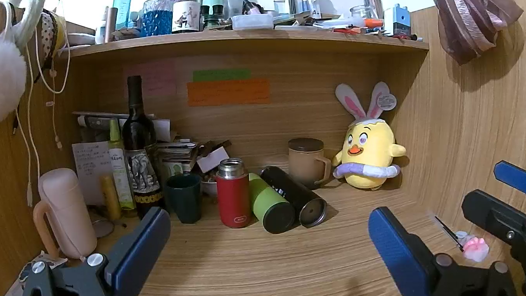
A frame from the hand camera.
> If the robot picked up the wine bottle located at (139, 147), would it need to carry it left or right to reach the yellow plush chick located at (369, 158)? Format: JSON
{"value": "right"}
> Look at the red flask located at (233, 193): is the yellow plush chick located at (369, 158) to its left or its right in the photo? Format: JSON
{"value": "right"}
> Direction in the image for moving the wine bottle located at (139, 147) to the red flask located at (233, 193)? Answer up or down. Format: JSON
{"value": "down"}
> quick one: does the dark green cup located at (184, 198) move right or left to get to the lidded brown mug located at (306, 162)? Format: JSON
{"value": "right"}
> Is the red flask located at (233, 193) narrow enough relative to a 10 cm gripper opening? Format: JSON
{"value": true}
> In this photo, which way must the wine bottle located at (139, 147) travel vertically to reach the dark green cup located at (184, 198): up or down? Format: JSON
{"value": "down"}
